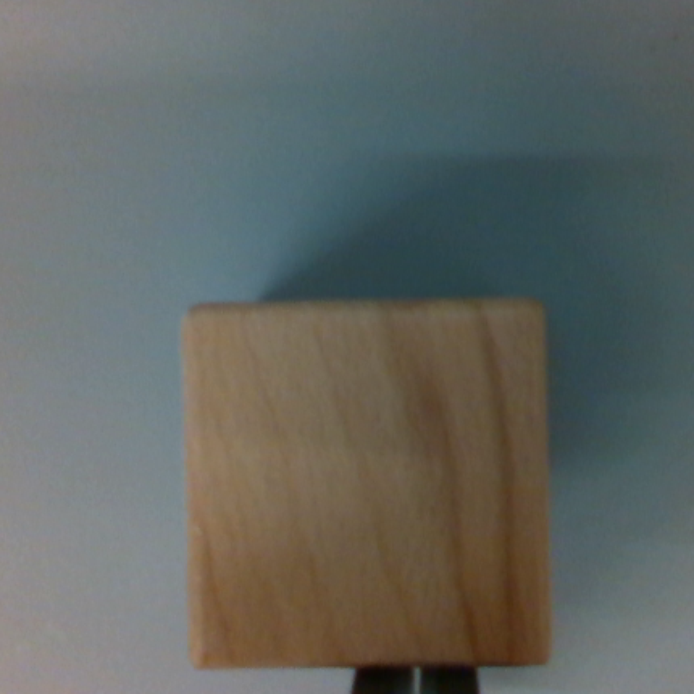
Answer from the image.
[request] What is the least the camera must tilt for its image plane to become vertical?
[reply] 84°
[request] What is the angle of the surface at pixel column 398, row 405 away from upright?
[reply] 88°
